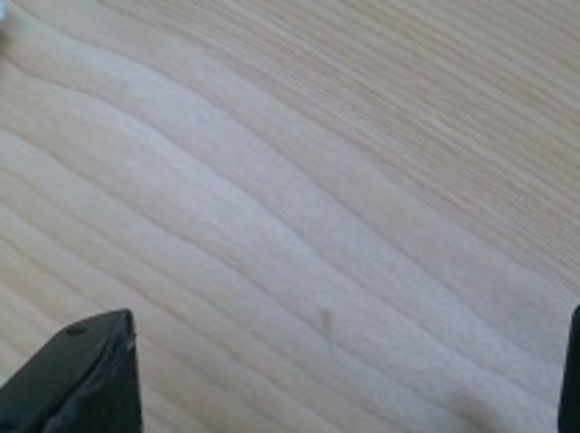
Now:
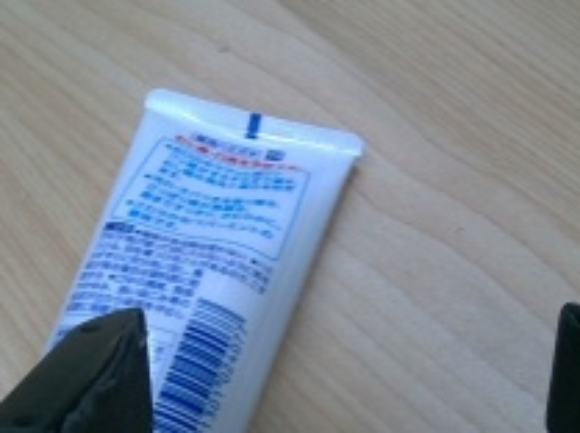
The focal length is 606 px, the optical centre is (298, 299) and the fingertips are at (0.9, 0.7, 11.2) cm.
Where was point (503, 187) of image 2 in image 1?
[172, 35]
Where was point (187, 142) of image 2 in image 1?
out of view
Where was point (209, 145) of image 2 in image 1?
out of view
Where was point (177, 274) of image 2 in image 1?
out of view
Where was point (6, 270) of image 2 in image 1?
out of view
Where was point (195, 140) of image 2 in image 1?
out of view
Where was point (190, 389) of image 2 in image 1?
out of view
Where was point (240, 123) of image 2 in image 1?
out of view
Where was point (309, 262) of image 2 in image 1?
out of view
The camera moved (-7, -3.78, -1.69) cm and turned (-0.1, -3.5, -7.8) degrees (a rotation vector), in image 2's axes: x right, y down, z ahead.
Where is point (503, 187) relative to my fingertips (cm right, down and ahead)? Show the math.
In image 1: (172, 35)
Lens distortion: small
Corrected for the turn = (172, 35) rotated by (0.1, 3.5, 7.8) degrees = (247, 24)
Disparity in x = 247 - 503 = -256 px
Pixels from centre = 247 - 298 = -51 px
Depth = (focal length * move right - pixels from centre * move ahead) / disparity = (606 * (-7) - (-51) * (-1.69)) / (-256) = (-4242 - 86.19) / (-256) = -4328.19 / (-256) = 16.9 cm
Right of the camera = (x - centre x) * depth / focal length = (503 - 298) * 16.9 / 606 = 5.7 cm
Down from the camera = (y - centre y) * depth / focal length = (187 - 299) * 16.9 / 606 = -3.1 cm
From the fingertips = (right, down, depth) - fingertips = (5.7, -3.1, 16.9) - (0.9, 0.7, 11.2) = (4.8, -3.8, 5.7) cm
Between the fingers? no
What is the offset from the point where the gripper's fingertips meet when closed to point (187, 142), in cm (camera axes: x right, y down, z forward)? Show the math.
In image 1: out of view, so can't triangulate
Depth ~ 16.2 cm
Right of the camera = (x - centre x) * depth / focal length = (187 - 298) * 16.2 / 606 = -3.0 cm
Down from the camera = (y - centre y) * depth / focal length = (142 - 299) * 16.2 / 606 = -4.2 cm
From the fingertips = (right, down, depth) - fingertips = (-3.0, -4.2, 16.2) - (0.9, 0.7, 11.2) = (-3.9, -4.9, 5.0) cm
Between the fingers? no
